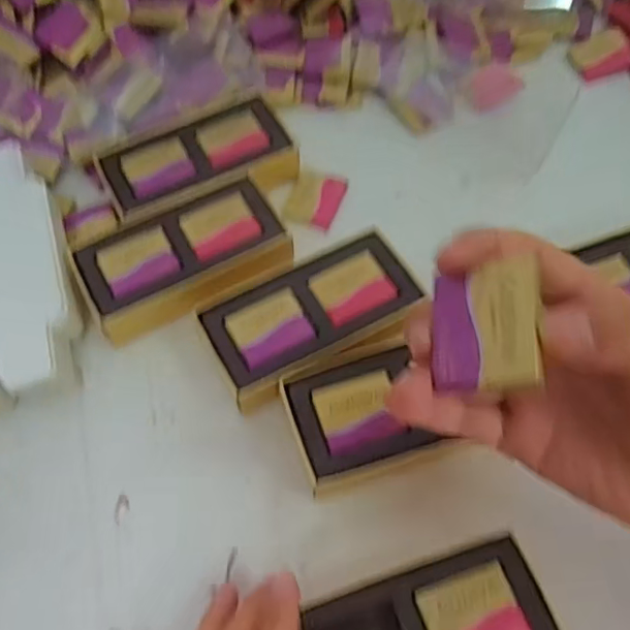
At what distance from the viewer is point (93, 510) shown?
0.298 meters

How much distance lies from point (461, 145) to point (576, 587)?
27.3 centimetres

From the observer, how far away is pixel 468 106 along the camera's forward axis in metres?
0.422

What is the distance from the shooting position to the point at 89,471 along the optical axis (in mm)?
307

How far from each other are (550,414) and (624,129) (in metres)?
0.293

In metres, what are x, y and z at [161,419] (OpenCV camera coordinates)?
(-0.081, 0.056, 0.321)

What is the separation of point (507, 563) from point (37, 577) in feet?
0.704

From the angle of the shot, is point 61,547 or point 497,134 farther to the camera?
point 497,134

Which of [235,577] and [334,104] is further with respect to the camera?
[334,104]

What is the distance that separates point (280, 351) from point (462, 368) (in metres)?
0.145

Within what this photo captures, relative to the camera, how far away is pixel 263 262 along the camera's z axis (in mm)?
336

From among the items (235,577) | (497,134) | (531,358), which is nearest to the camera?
(531,358)

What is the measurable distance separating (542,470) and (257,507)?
0.146m

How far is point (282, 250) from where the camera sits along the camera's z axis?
0.339m

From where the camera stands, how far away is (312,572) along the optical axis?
0.284 meters

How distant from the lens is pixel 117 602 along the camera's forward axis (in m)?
0.279

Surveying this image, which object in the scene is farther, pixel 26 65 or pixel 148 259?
pixel 26 65

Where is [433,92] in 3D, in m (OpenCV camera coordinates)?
(0.083, -0.157, 0.427)

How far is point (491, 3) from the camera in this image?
0.458 meters

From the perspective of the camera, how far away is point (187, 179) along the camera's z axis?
364 mm

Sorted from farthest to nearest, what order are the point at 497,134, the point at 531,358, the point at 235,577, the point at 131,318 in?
1. the point at 497,134
2. the point at 131,318
3. the point at 235,577
4. the point at 531,358

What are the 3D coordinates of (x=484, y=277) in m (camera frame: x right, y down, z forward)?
(0.050, -0.011, 0.180)

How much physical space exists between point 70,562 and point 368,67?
14.23 inches
